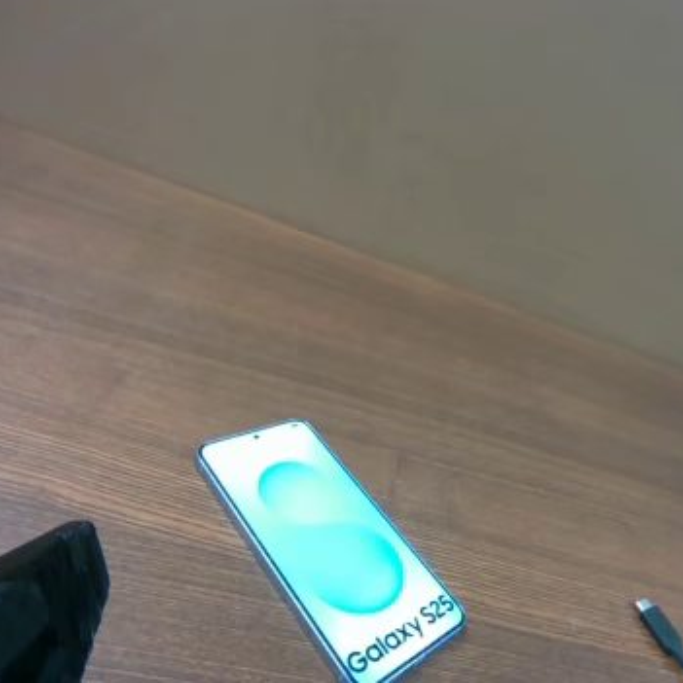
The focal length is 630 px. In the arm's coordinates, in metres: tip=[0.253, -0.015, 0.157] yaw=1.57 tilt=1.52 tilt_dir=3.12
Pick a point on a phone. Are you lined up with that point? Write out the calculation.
Phone: pixel (376, 608)
Going straight down, the gripper lands: below the picture
Offset right in the picture ≈ 0.047 m
Offset up in the picture ≈ 0.120 m
Picture right, in the arm's axes = (cos(yaw), sin(yaw)) = (cos(1.57), sin(1.57)) = (0.001, 1.000)
Picture up, in the arm's axes = (-sin(yaw), cos(yaw)) = (-1.000, 0.001)
Move = offset right · picture right + offset up · picture up = 0.047 · (0.001, 1.000) + 0.120 · (-1.000, 0.001) = (-0.120, 0.047) m
Goal = tip + move = (0.253, -0.015) + (-0.120, 0.047) = (0.133, 0.032) m
Length of the move = √((-0.120)² + 0.047²) = 0.129 m
Lined up (within 0.02 m)? 0.129 ≥ 0.02, so no
